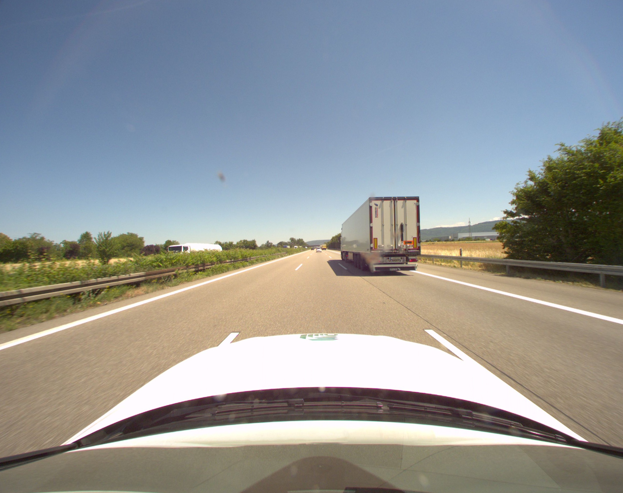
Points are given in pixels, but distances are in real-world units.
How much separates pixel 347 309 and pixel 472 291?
4.70 m

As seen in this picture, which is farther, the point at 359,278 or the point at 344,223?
the point at 344,223

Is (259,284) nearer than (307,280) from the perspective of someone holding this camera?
Yes

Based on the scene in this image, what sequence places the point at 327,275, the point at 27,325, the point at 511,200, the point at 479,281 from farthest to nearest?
the point at 511,200, the point at 327,275, the point at 479,281, the point at 27,325

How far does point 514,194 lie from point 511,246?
9.85 feet

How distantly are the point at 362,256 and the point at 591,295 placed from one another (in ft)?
31.5

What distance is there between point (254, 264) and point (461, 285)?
58.5 feet

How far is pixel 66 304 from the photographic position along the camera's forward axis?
5.96 metres

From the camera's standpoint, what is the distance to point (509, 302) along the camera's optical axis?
19.8ft

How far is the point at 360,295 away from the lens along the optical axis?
7324mm

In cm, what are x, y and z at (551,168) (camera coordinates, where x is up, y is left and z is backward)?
(396, -1234, -1218)

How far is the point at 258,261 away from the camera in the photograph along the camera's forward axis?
24125 millimetres

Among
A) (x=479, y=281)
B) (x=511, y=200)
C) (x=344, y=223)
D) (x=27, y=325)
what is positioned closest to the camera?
(x=27, y=325)

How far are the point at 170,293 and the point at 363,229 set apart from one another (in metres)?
9.91

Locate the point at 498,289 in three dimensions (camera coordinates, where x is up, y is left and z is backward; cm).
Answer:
(-147, -614, -782)

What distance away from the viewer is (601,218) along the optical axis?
980 centimetres

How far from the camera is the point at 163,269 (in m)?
10.1

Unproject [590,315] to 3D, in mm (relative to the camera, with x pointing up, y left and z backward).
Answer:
(-1446, -5701, -4832)

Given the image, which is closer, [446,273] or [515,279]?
[515,279]

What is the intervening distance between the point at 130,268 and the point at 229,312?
5.16m

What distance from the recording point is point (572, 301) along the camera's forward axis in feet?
19.8

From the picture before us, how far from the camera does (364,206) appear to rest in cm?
1337

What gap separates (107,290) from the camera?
732 cm
